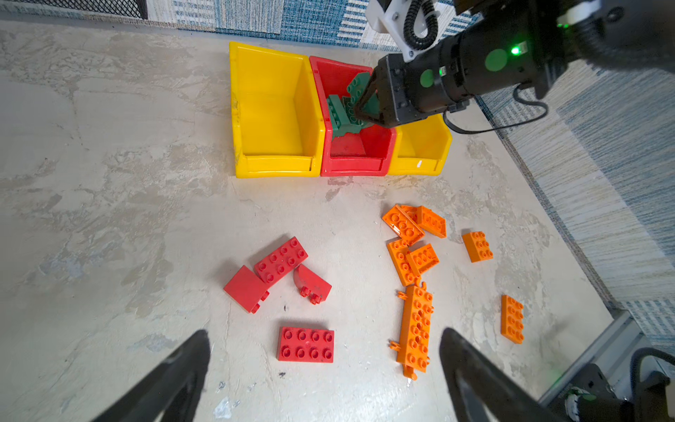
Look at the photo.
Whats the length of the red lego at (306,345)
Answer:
6.4 centimeters
